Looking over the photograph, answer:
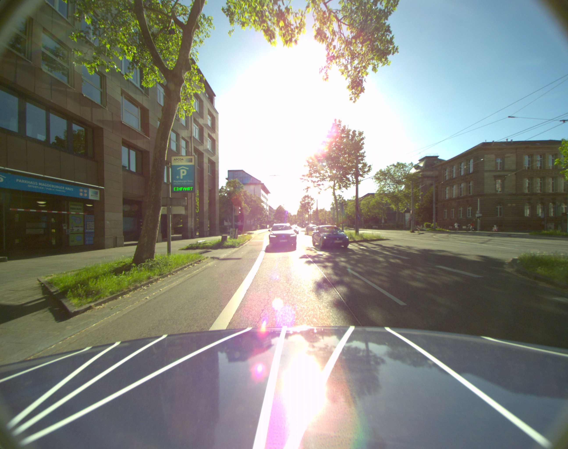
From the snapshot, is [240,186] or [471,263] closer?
[471,263]

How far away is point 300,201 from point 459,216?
135 feet

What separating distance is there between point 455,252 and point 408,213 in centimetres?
4105

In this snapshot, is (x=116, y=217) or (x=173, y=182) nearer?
(x=173, y=182)

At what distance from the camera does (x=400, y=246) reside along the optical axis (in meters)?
13.5

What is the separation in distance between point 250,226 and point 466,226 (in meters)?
45.8

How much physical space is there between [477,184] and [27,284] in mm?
57979

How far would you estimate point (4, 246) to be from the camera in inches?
430

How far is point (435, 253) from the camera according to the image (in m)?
10.2

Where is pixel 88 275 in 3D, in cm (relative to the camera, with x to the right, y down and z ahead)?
(-609, 150, 617)

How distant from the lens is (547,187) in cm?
3914

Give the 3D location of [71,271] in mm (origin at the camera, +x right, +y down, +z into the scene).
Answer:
(-7585, 1569, 7081)

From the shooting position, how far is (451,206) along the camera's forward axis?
4669cm

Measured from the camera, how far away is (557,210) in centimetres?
3569

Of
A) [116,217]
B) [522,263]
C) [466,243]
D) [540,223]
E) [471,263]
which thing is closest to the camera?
[522,263]

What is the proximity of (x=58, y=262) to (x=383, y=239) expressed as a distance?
20.1 metres

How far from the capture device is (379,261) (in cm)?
853

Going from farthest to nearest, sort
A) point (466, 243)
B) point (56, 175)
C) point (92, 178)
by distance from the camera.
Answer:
point (466, 243), point (92, 178), point (56, 175)

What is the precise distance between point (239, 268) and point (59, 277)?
218 inches

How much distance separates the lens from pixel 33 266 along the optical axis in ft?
25.3

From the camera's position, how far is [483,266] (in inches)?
281

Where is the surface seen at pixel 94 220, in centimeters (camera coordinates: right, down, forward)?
(-1141, -40, 1192)

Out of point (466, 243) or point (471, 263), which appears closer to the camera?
point (471, 263)
